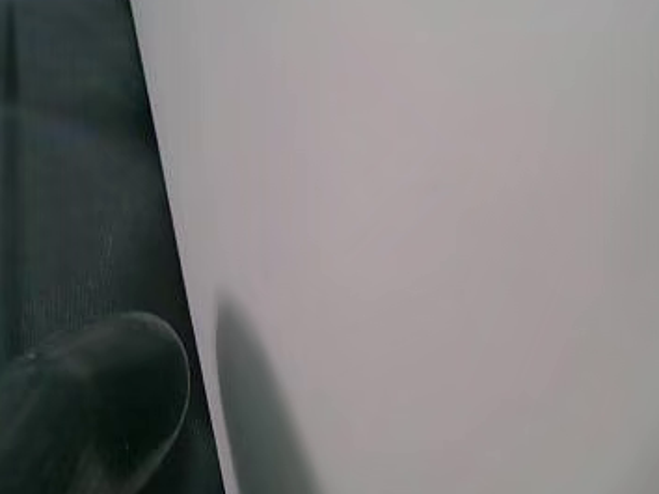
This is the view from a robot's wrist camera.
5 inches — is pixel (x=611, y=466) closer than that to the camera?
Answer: Yes
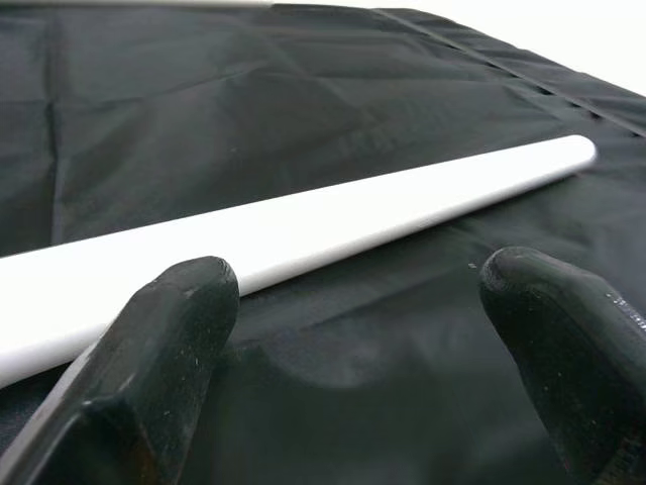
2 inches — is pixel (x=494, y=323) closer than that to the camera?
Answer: No
